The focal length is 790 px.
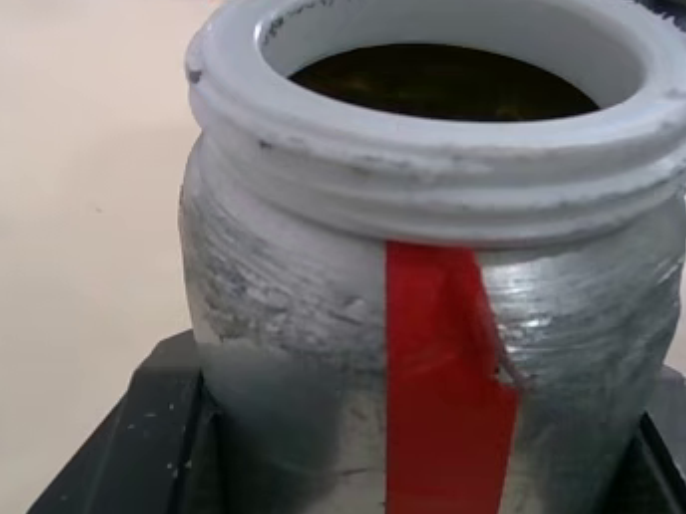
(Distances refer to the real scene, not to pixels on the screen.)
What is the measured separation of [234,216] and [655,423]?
42 mm

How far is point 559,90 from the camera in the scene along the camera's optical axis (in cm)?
7.4

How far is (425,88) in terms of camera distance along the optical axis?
0.257ft

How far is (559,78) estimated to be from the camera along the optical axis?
7.4 cm

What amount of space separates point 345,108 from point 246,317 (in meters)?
0.018

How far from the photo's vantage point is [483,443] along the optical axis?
0.060 m

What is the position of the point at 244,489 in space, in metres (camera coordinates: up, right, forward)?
(-0.022, -0.009, 0.073)

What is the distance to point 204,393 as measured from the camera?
7.4 centimetres

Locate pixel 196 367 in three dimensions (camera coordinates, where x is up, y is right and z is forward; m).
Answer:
(-0.011, -0.014, 0.076)

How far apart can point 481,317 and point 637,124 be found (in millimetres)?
18

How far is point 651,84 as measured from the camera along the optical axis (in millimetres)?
62

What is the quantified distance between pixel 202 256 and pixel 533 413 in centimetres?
2.9

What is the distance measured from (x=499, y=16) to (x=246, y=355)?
3.9 centimetres

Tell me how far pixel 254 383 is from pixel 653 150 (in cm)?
3.5

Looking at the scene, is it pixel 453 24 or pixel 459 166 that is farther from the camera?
pixel 453 24

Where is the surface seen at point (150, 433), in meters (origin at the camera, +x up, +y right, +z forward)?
(-0.015, -0.017, 0.068)

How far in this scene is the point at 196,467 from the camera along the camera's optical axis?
0.218ft

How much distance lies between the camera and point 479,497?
6.3cm

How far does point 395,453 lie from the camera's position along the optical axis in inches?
2.41

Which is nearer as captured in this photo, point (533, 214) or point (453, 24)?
point (533, 214)
